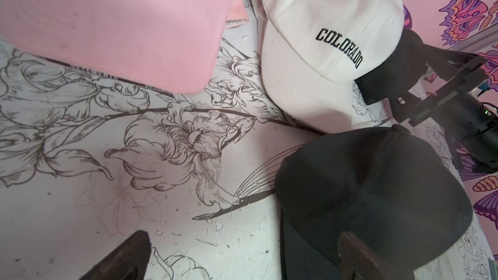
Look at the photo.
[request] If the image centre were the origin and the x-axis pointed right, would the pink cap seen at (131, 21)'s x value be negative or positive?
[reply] Negative.
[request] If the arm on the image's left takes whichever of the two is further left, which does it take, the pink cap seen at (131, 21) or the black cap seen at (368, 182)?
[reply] The pink cap.
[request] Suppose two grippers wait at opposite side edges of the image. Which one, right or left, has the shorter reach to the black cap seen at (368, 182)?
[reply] Right.
